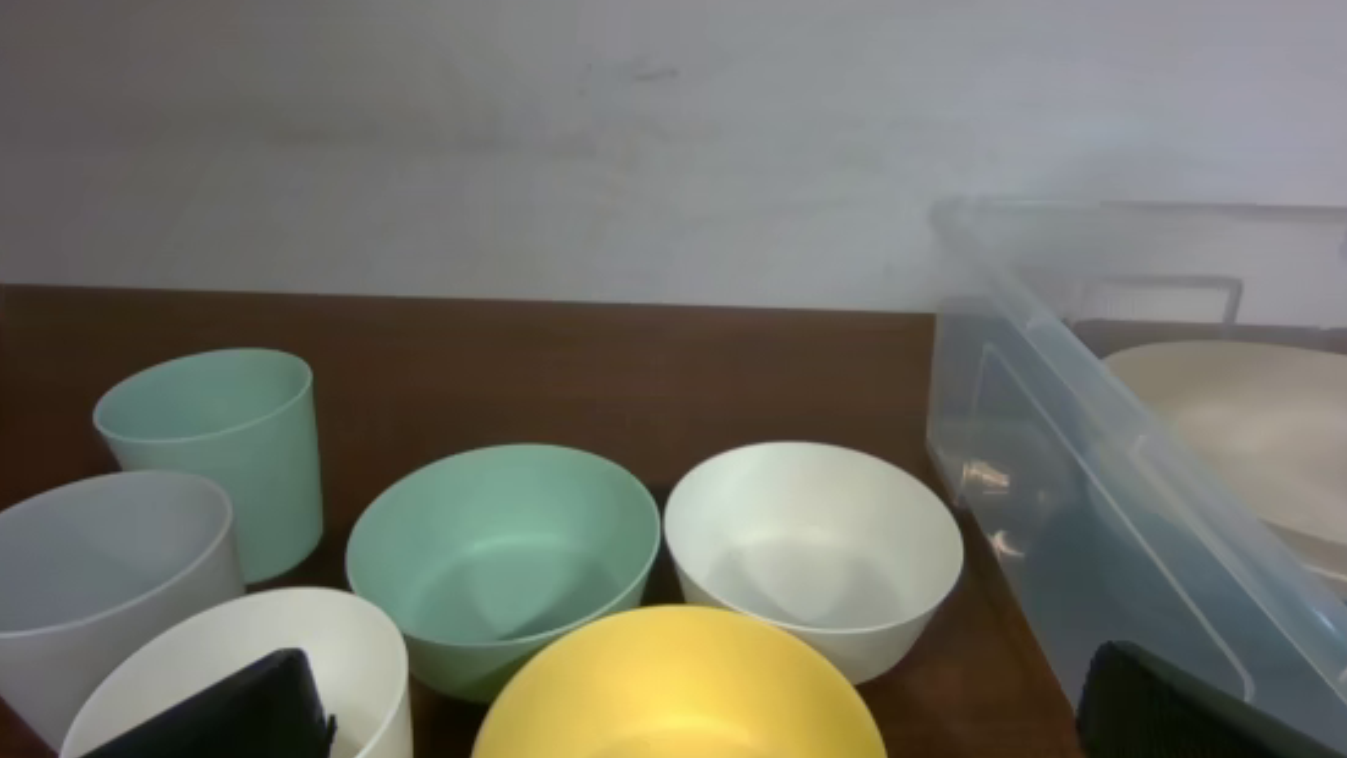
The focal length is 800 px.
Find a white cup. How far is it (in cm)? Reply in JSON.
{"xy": [99, 563], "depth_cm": 27.5}
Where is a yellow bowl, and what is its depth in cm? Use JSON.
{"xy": [678, 734], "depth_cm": 28.3}
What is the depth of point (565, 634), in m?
0.265
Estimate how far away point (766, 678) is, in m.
0.273
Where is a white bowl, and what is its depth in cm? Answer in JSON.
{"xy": [815, 541], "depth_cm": 37.9}
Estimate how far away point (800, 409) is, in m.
0.497
